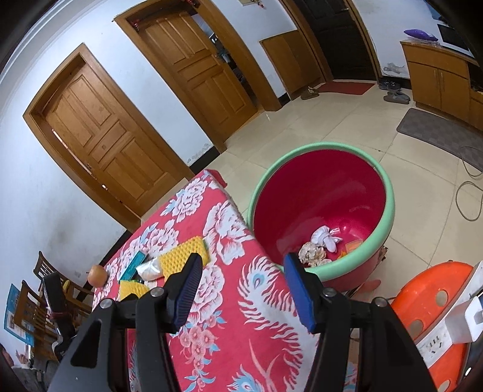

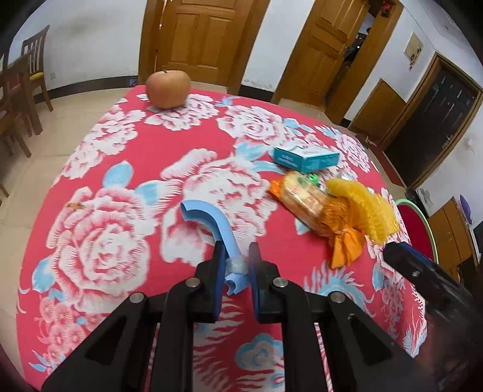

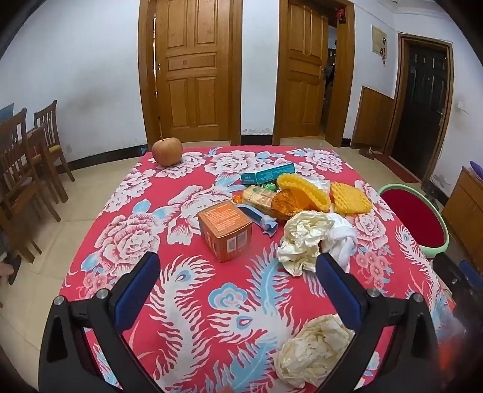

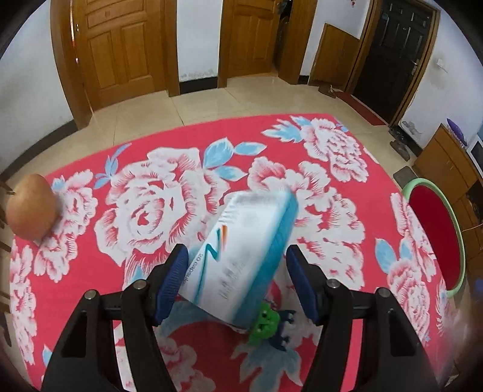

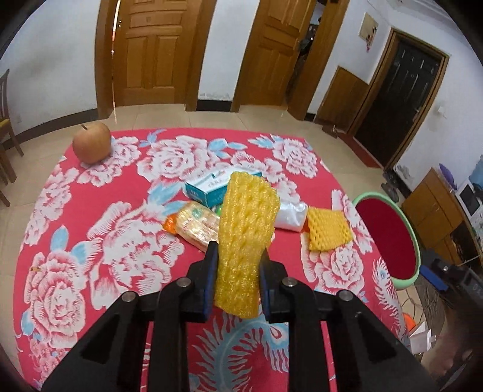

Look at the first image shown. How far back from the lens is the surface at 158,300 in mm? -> 69 mm
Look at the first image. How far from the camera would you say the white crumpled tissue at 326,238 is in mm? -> 418 mm
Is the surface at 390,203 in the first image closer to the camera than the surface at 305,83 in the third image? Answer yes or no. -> Yes
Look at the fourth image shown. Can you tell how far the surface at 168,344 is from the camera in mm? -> 91 mm
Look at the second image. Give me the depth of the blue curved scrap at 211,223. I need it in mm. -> 131 mm
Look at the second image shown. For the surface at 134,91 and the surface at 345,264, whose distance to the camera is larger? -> The surface at 134,91
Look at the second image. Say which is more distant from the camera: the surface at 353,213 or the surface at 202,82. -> The surface at 202,82
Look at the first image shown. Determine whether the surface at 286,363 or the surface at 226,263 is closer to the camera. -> The surface at 286,363
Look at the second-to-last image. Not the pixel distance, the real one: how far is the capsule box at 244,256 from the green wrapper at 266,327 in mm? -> 47 mm
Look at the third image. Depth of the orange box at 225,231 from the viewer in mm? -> 185 mm
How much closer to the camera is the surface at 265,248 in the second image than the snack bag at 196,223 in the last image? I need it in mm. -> 28 mm
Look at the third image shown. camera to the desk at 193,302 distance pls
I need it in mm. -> 163 mm
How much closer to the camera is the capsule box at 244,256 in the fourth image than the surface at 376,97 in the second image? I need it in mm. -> 1472 mm
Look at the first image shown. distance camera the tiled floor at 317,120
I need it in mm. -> 1407 mm
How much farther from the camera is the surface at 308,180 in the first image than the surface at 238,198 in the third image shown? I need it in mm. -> 87 mm
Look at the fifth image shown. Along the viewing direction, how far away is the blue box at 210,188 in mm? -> 204 mm
